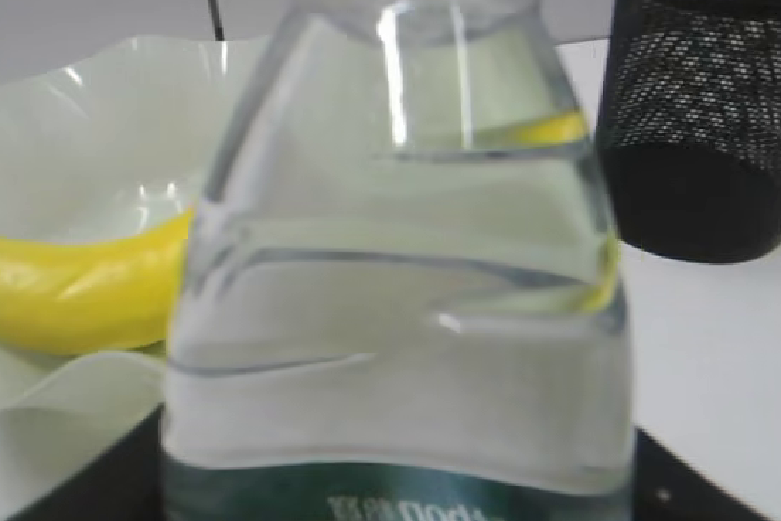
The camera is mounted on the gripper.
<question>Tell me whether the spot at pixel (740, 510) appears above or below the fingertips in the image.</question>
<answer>Below.</answer>
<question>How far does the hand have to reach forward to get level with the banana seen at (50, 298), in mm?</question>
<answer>Approximately 87 mm.</answer>
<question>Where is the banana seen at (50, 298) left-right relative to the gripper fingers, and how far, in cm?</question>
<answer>Left: 9.8 cm.</answer>
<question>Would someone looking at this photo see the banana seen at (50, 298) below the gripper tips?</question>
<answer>No.</answer>
